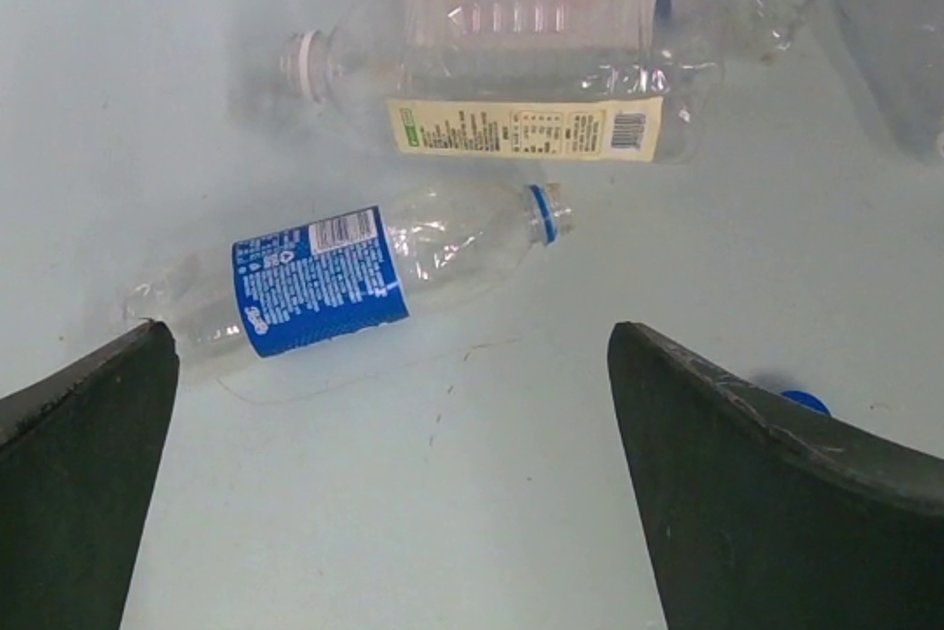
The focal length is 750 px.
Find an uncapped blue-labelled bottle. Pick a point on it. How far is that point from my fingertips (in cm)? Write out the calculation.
Where the fingertips would meet: pixel (385, 339), depth ≈ 14.9 cm
Uncapped blue-labelled bottle: pixel (325, 280), depth ≈ 35.4 cm
Ahead = object depth - fingertip depth = 35.4 - 14.9 = 20.5 cm
Right of the fingertips ≈ -3.2 cm
Down from the fingertips ≈ -0.3 cm
Distance = √(ahead² + right² + down²) = √(20.5² + (-3.2)² + (-0.3)²) = 20.8 cm
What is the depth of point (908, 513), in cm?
6.1
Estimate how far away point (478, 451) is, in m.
0.360
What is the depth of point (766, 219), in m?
0.390
